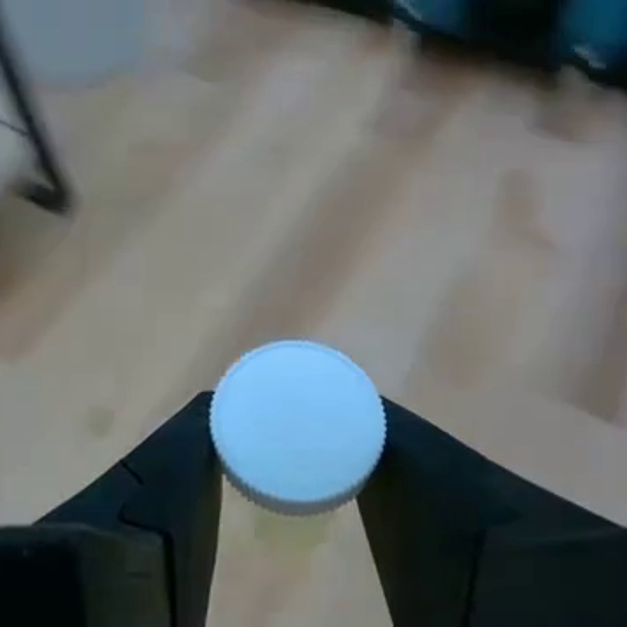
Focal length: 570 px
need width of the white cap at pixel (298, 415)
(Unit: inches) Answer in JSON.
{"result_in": 1.0}

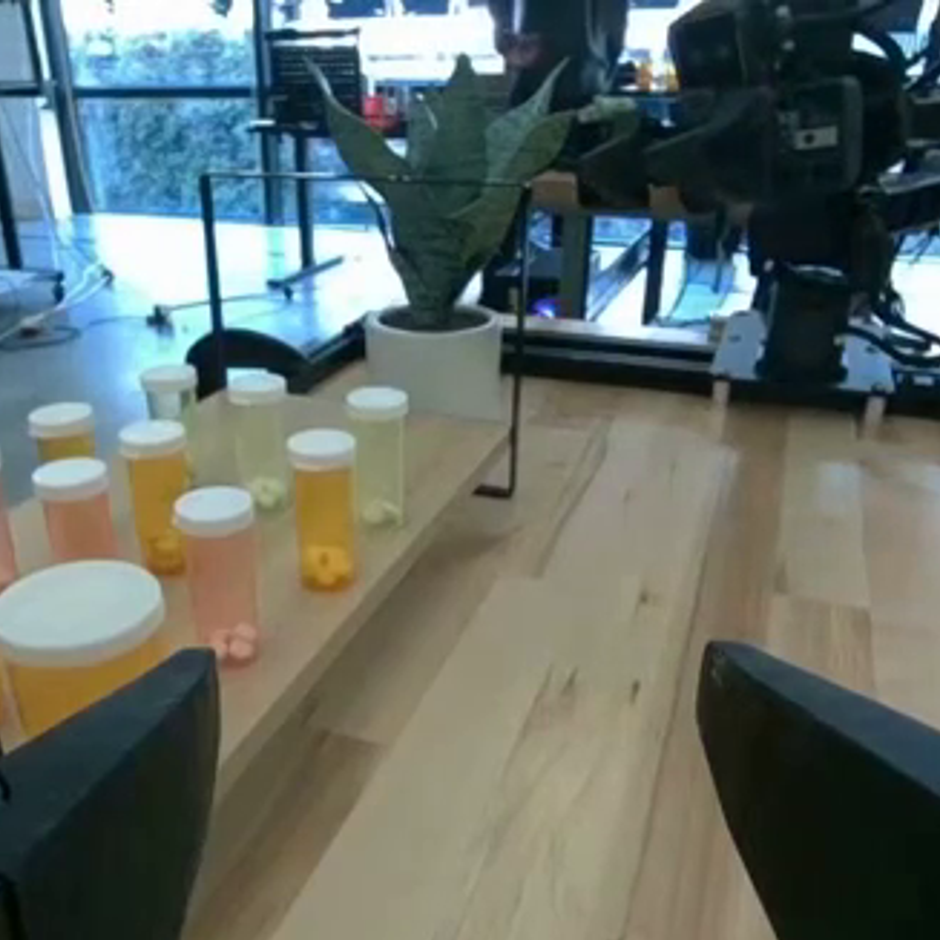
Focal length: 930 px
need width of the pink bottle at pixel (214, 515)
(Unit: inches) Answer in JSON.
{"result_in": 1.0}

